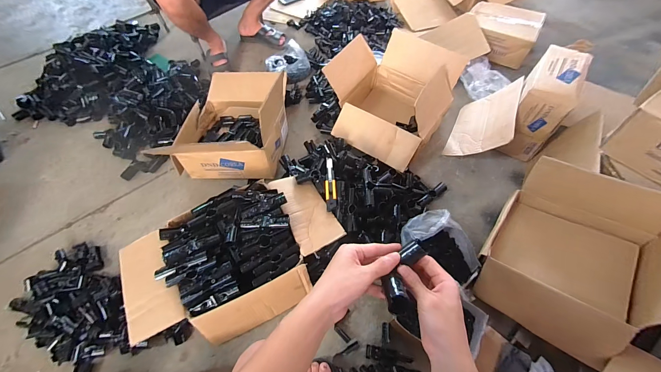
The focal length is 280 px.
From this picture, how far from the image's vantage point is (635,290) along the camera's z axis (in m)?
0.692

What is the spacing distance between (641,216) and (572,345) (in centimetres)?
38.6

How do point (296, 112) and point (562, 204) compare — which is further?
point (296, 112)

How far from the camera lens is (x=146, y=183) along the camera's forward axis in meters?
1.043

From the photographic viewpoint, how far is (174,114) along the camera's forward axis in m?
1.111

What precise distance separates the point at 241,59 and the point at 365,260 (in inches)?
54.23

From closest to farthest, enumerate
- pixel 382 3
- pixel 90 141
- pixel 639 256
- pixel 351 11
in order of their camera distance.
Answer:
pixel 639 256 < pixel 90 141 < pixel 351 11 < pixel 382 3

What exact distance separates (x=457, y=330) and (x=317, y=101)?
3.510 feet

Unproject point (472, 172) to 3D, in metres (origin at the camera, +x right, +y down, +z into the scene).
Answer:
(0.536, -0.049, 1.056)

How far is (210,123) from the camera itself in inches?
43.67

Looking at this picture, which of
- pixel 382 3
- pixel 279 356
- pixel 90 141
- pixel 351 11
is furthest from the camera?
pixel 382 3

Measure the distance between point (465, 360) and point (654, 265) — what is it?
2.274 ft

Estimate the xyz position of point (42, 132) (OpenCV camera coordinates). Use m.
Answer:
(-1.203, -0.222, 1.170)

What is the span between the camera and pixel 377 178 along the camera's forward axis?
881 mm

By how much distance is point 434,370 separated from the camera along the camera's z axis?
0.372 metres

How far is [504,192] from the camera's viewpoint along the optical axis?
101.6cm

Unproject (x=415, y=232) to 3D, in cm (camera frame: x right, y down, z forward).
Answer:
(24.5, 13.5, 80.7)

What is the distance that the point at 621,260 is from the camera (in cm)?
74.3

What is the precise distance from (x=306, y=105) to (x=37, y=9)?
1.789m

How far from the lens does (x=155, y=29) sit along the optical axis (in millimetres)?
1530

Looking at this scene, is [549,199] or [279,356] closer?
[279,356]

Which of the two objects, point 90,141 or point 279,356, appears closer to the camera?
point 279,356

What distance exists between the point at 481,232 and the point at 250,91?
3.373ft
